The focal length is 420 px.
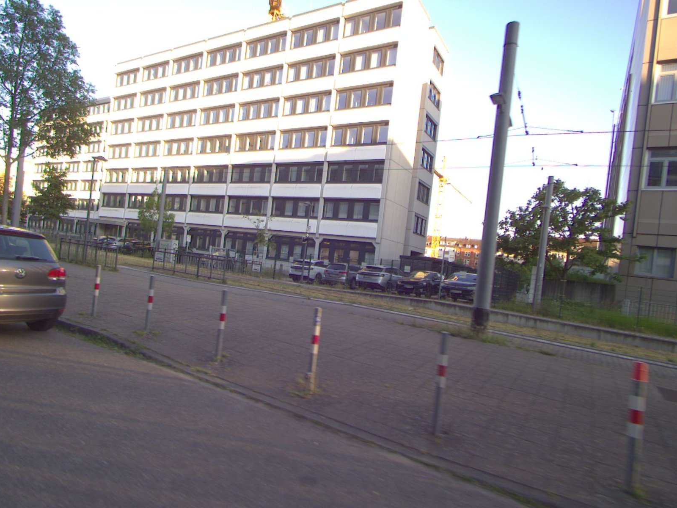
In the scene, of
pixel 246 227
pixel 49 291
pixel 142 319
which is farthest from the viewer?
pixel 246 227

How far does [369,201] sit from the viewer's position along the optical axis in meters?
35.8

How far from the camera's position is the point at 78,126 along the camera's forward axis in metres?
10.4

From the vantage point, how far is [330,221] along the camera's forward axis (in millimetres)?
37268

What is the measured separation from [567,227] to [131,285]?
20.8m

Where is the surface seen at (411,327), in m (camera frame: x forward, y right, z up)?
(9.26, 1.59, -1.55)

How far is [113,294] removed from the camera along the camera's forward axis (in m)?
9.45

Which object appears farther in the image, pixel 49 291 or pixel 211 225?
pixel 211 225

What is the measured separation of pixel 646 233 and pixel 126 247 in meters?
35.6

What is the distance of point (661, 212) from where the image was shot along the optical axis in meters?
23.8

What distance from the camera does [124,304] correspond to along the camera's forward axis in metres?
8.33

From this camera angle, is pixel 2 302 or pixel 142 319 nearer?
pixel 2 302

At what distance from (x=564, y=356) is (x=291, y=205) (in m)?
33.9

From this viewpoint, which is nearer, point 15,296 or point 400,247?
point 15,296

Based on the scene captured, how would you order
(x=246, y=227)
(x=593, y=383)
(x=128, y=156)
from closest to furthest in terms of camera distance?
1. (x=593, y=383)
2. (x=246, y=227)
3. (x=128, y=156)

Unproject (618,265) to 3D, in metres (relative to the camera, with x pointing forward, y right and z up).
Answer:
(25.06, 16.12, -0.65)

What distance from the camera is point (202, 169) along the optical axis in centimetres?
4640

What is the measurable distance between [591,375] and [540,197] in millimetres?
18168

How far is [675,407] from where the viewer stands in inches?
221

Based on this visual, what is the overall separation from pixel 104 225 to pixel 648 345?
5994 centimetres

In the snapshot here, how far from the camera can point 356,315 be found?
33.1ft

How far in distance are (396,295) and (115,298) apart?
1491 centimetres

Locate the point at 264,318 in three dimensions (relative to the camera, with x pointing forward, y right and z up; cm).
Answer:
(848, -152, -128)
